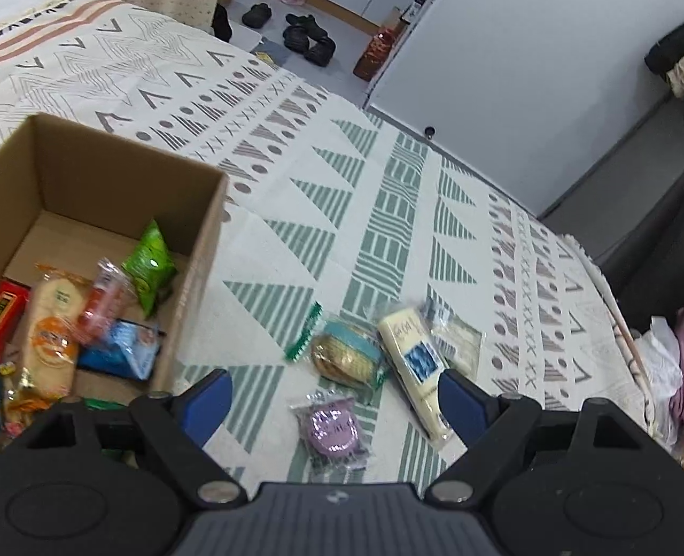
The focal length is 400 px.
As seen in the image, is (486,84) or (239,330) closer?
(239,330)

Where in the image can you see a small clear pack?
(463, 346)

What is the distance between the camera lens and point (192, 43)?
0.500 metres

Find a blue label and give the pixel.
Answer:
(415, 362)

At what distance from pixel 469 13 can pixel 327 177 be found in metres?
1.212

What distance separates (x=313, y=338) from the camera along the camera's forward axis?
309mm

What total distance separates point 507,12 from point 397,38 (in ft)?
1.981

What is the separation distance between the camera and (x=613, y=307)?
1.886 ft

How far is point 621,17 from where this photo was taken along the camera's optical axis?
929 millimetres

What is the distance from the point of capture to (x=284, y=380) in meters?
0.278

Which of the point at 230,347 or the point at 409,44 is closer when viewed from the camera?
the point at 230,347

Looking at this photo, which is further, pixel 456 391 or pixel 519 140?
pixel 519 140

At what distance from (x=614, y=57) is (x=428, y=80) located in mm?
760

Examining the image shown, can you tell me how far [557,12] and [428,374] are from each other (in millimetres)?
1446

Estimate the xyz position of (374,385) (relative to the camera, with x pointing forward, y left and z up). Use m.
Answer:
(0.301, -0.026, -0.083)

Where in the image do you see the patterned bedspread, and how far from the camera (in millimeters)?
(340, 223), 412 millimeters

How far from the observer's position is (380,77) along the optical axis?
4.934 ft

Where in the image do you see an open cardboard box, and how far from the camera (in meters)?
(73, 180), 0.224 meters

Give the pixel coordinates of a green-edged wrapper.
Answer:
[346, 357]

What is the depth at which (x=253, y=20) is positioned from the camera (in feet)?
5.192

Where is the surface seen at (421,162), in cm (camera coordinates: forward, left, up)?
(56.4, -11.7, 17.1)

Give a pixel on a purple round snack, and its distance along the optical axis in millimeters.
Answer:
[335,426], 257 millimeters

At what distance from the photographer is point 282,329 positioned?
0.302 metres
